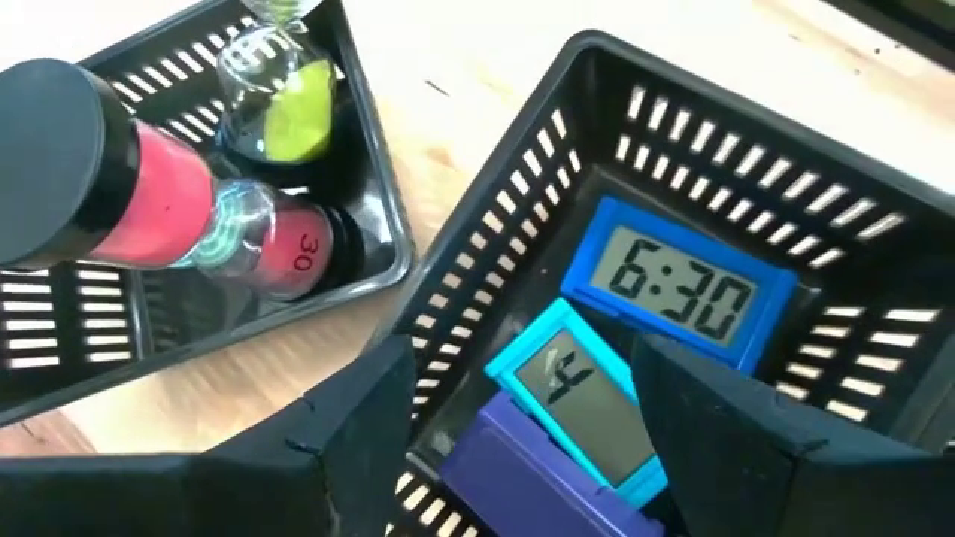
If one person said the blue clock at (685, 299) is left of the purple block at (521, 470) and another said the purple block at (521, 470) is left of the blue clock at (685, 299), which claim would be right, the second claim or the first claim?
The second claim.
Camera's view: is rightward or leftward the way to push the blue clock at (685, 299) so it ends up touching the purple block at (521, 470)?
Leftward.
